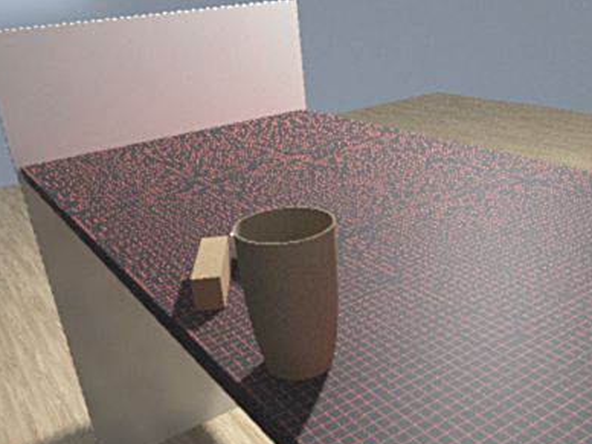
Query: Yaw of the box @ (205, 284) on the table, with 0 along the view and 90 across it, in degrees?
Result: 0°
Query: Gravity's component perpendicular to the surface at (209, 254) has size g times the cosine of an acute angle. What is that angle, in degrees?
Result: 0°
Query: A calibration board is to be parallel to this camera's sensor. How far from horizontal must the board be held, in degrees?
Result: 70°
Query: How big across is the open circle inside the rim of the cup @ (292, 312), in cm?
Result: 8.8 cm
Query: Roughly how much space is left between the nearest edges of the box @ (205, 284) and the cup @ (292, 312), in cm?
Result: 11.1 cm
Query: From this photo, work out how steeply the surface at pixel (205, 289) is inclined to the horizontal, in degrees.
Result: 90°
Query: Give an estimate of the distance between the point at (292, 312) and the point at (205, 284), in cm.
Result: 20.5 cm
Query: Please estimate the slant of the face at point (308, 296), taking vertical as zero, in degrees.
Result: 2°
